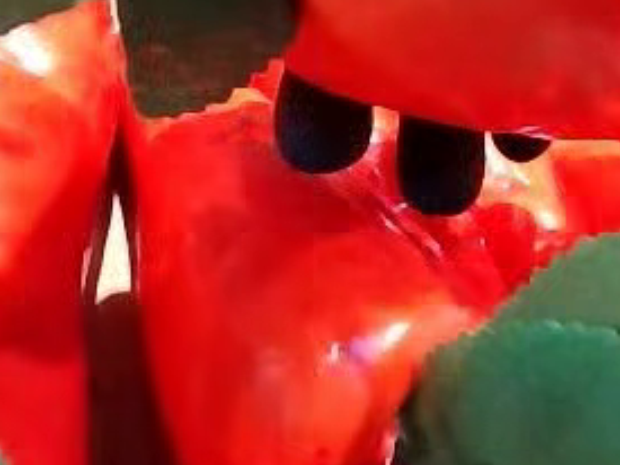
**Does the surface at column 41, row 312 lie farther from the camera than the surface at column 413, row 62?
A. No B. Yes**
B. Yes

**Depth estimate for the surface at column 578, row 102, please.
A. 0.081 m B. 0.120 m C. 0.055 m D. 0.178 m**
A. 0.081 m

**Range to the surface at column 158, row 16?
A. 0.135 m B. 0.079 m**
B. 0.079 m

**camera to the surface at column 472, row 423 distance pls
A. 0.367 m B. 0.091 m C. 0.737 m D. 0.183 m**
B. 0.091 m

**In this picture, how far from the camera is the surface at column 542, row 62?
A. 0.077 m B. 0.054 m**
A. 0.077 m

**What's the 3D distance the surface at column 472, row 423 to the surface at column 41, row 312?
A. 0.050 m B. 0.074 m C. 0.111 m**
B. 0.074 m

